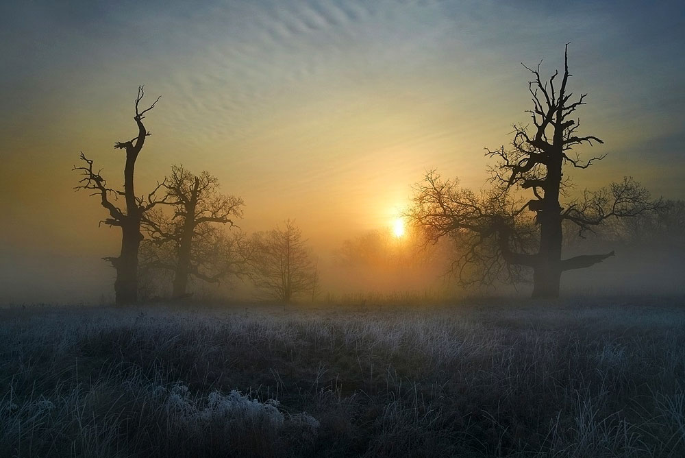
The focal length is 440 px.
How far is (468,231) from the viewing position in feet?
84.8

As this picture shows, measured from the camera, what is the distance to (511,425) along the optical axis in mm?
4969

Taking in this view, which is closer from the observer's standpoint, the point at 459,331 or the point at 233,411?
the point at 233,411

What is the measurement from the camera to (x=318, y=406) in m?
5.28

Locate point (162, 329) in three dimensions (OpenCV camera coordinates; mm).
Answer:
(-3411, 1904, 8367)

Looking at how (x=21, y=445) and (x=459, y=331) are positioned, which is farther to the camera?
(x=459, y=331)

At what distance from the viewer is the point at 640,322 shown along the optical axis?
10.9 m

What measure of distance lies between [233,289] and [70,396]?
34.8 metres

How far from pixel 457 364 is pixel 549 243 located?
1942 centimetres

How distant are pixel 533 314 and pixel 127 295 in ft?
66.7

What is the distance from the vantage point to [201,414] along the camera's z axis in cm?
468

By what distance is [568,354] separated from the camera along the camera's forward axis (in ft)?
23.8

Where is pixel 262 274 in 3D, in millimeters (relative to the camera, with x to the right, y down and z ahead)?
(-6198, 3508, 33969)

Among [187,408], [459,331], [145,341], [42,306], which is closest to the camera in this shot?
[187,408]

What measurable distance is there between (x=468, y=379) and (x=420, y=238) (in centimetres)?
2075

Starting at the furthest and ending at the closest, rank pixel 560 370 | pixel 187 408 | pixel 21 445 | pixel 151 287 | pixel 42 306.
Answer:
pixel 151 287, pixel 42 306, pixel 560 370, pixel 187 408, pixel 21 445

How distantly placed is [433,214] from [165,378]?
65.8ft

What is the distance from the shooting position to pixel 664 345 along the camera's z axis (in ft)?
25.6

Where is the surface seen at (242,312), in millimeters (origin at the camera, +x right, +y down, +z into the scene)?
(-3763, 3169, 16656)

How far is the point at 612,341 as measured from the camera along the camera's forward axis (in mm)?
8500

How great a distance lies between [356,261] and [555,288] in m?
50.1

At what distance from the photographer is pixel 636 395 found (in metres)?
5.57

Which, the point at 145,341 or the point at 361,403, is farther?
the point at 145,341
